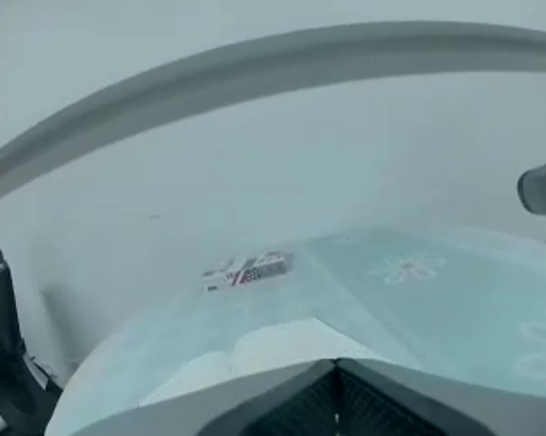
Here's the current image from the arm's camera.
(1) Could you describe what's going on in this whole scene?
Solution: A hazy, pale view looks out over a light-coloured surface with a pale green area decorated with white flower shapes. A small packet with red, white and dark markings lies near the middle. A grey curved band arches across the top, and dark gripper parts show at the bottom.
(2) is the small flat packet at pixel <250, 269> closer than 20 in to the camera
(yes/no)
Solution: No.
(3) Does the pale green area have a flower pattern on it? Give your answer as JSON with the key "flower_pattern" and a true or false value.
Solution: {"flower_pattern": true}
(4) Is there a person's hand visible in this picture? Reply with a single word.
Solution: No
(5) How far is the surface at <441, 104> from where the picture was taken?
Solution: About 36.3 in.
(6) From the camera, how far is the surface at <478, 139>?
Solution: About 36.3 in.
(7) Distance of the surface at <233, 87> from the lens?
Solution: About 38.8 in.
